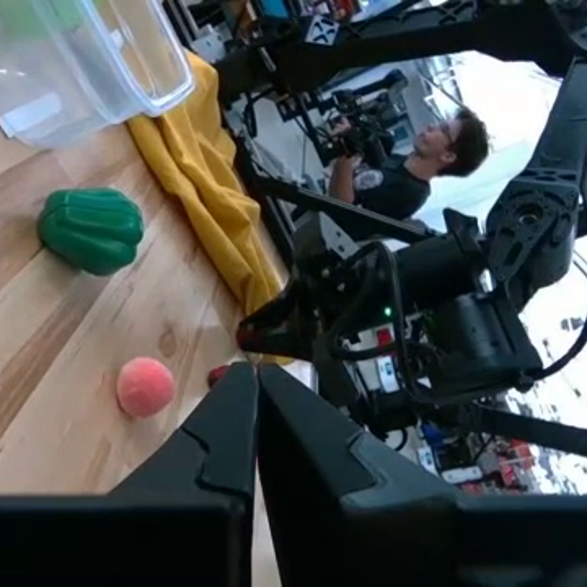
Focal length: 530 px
- gripper-frame in-plane end effector move to the yellow cloth at (185, 144): left 41 mm, then up 22 mm
- gripper approach offset of the red ball at (144, 382): 170 mm
- remaining stroke from the fingertips to the yellow cloth at (185, 144): 426 mm
- the red ball at (144, 382) offset from gripper (L/R): left 52 mm
